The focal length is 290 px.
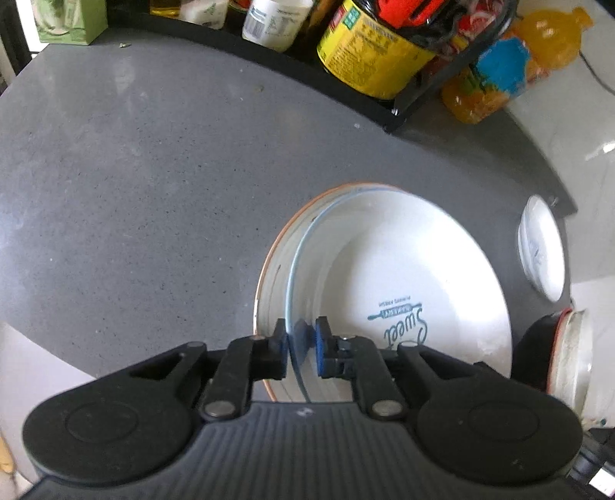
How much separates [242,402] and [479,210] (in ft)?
1.22

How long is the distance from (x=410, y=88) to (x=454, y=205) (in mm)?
144

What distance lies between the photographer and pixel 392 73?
0.699 feet

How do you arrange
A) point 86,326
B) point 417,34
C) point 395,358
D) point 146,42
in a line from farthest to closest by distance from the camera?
1. point 146,42
2. point 417,34
3. point 86,326
4. point 395,358

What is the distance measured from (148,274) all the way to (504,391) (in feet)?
0.65

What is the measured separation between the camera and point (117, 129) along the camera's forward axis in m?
0.18

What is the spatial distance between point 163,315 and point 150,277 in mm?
27

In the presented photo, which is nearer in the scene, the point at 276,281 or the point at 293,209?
the point at 276,281

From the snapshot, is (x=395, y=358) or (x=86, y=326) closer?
(x=395, y=358)

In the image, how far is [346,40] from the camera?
0.20 m

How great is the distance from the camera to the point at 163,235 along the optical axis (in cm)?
18.1

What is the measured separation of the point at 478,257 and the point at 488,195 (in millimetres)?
199

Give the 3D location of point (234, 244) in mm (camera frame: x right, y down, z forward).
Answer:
(-50, -9, 198)

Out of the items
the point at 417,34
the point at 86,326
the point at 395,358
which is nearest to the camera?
the point at 395,358

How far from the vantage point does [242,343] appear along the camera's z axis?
0.10m

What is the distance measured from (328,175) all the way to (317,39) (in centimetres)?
16.4

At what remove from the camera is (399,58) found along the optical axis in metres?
0.20

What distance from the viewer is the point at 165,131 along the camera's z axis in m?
0.19

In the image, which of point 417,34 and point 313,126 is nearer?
point 417,34

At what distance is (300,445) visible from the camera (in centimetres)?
4.7

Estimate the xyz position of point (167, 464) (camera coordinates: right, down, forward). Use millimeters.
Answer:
(-26, 39, 39)

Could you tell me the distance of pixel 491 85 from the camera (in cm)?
27.2

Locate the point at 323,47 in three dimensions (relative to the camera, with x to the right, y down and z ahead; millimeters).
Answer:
(18, -208, 226)
